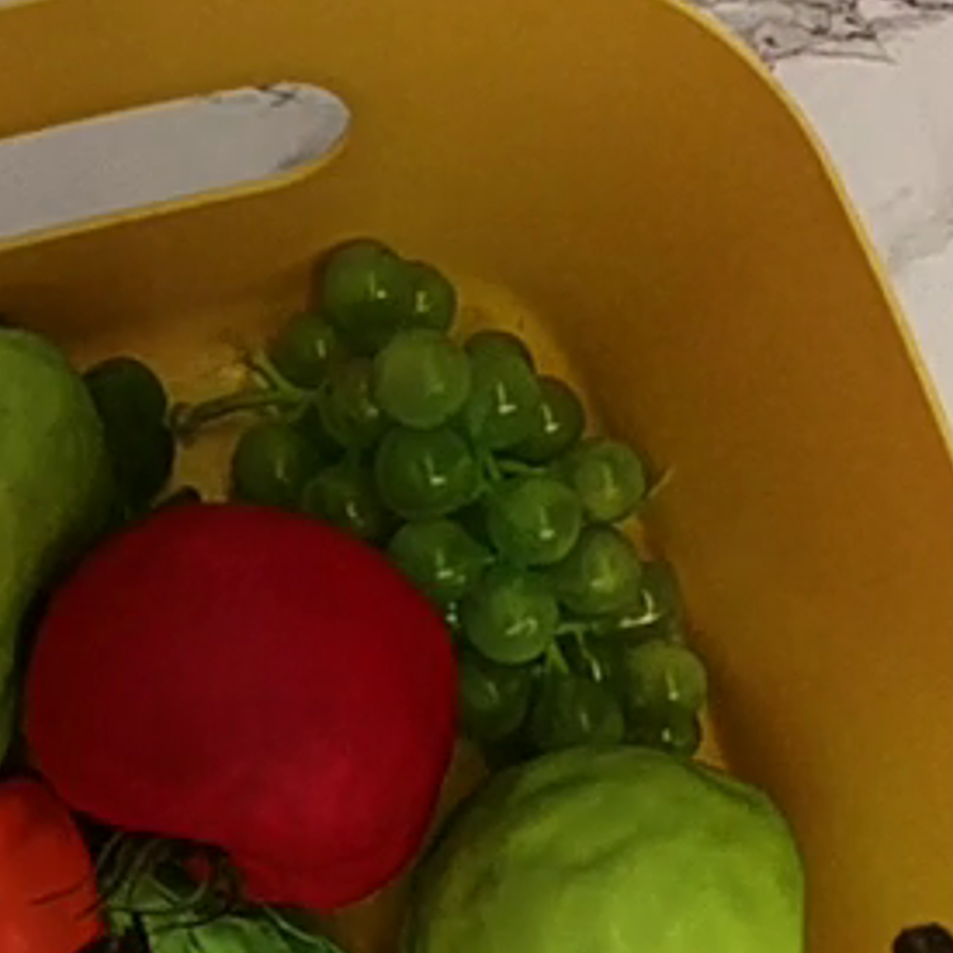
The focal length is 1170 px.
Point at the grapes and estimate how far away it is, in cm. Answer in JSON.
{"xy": [452, 476], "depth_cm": 22.1}
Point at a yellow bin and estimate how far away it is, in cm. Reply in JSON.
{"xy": [902, 438], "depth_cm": 17.1}
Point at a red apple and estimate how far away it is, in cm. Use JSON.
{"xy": [244, 698], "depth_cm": 17.4}
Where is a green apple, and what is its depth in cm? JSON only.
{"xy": [608, 940], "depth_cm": 17.6}
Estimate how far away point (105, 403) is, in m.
0.243
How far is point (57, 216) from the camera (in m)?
0.202
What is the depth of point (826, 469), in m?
0.192
